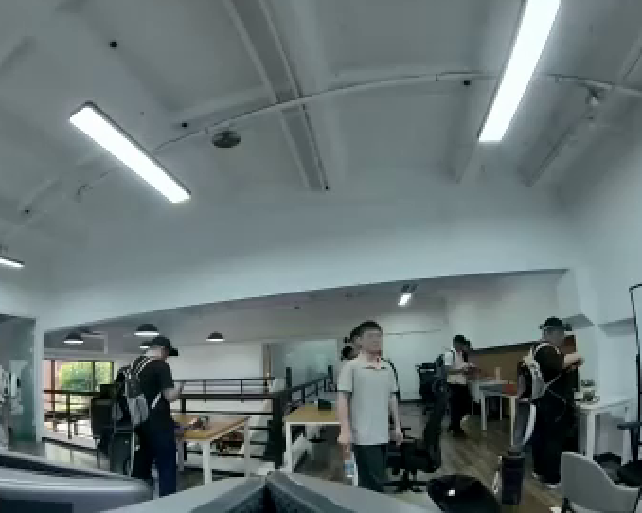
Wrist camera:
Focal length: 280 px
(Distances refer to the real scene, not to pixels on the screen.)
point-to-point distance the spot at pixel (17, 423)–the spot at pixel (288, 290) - 5.56 metres.
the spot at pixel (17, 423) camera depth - 2.77 metres.
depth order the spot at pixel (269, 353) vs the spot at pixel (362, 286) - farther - The spot at pixel (269, 353).
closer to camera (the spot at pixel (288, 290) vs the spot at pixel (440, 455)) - The spot at pixel (440, 455).
